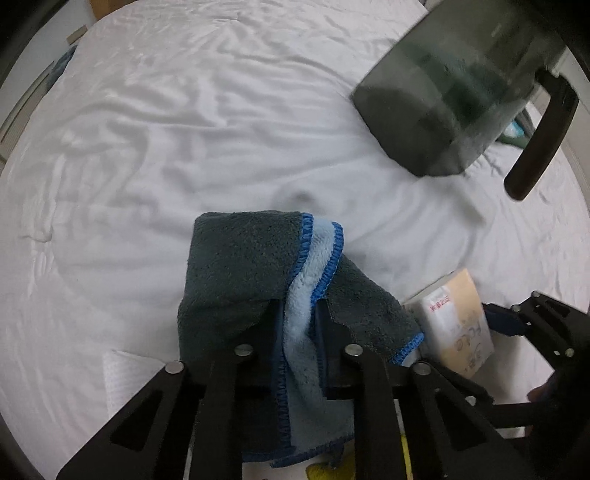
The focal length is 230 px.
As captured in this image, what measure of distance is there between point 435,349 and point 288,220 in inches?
4.70

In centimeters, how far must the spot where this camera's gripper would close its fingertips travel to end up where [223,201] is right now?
8.0

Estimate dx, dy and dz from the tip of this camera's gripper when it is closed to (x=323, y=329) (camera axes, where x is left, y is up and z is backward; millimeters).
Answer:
(-12, 2, 41)

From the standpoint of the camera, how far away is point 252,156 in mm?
148

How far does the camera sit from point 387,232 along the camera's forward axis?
0.14 meters

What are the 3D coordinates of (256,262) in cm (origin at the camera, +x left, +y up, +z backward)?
(1.8, -0.6, -10.5)

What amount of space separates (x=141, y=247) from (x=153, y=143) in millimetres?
92

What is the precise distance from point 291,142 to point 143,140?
0.433ft

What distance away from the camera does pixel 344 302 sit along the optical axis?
114mm

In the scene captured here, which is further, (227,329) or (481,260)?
(481,260)

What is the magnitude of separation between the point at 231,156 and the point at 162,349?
0.14 m

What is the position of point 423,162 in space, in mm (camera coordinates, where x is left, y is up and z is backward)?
(-102, 70, -150)

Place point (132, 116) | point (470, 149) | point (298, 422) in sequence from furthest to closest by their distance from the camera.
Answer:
point (132, 116)
point (470, 149)
point (298, 422)

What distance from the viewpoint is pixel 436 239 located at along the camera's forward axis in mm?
140

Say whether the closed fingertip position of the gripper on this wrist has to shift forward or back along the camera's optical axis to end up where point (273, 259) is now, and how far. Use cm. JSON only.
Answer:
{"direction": "back", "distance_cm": 2.5}

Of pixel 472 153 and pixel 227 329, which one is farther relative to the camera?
pixel 472 153

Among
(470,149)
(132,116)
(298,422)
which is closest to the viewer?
(298,422)

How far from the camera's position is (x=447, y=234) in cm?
14.1

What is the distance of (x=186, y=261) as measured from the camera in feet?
0.41

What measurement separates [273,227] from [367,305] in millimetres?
62

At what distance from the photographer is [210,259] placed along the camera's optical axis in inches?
4.23

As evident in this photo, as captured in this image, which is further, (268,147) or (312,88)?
(312,88)

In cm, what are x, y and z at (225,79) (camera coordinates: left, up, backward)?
(7.0, 17.3, -17.3)

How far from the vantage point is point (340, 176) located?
0.15 meters

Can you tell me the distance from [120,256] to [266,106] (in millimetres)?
163

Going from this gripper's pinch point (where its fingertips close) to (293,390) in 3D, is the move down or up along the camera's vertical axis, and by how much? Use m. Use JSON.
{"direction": "down", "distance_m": 0.035}

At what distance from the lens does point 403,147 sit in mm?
152
